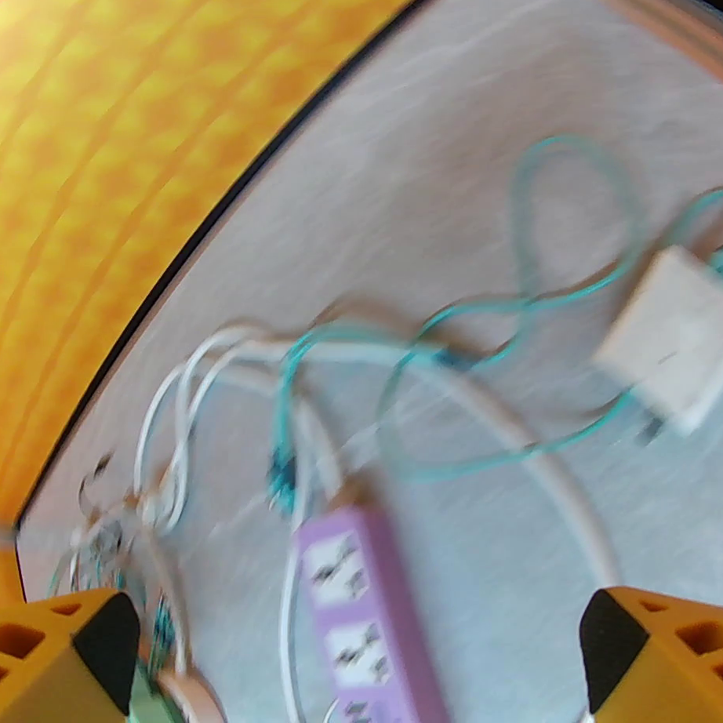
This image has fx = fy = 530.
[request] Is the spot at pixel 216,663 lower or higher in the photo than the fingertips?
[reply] In the photo, the spot at pixel 216,663 appears lower than the fingertips.
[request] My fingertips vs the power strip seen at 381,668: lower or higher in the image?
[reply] In the image, the fingertips appear higher than the power strip seen at 381,668.
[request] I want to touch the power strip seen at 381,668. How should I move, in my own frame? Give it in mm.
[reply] To get to the power strip seen at 381,668: 17 millimeters to the right, 163 millimeters down and 73 millimeters forward.
